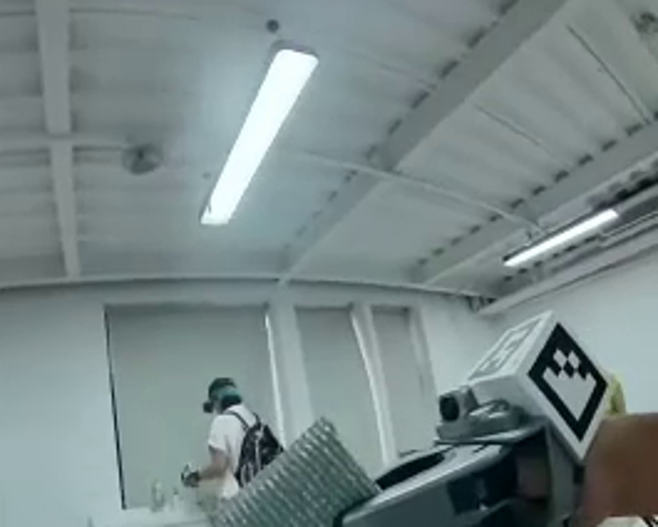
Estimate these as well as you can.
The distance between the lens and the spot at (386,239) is 3.9 metres.
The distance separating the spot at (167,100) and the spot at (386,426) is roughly 3.3 metres.
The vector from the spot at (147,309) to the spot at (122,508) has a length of 1.8 metres.
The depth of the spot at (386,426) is 3.6 metres.
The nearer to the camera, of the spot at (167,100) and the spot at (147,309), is the spot at (167,100).
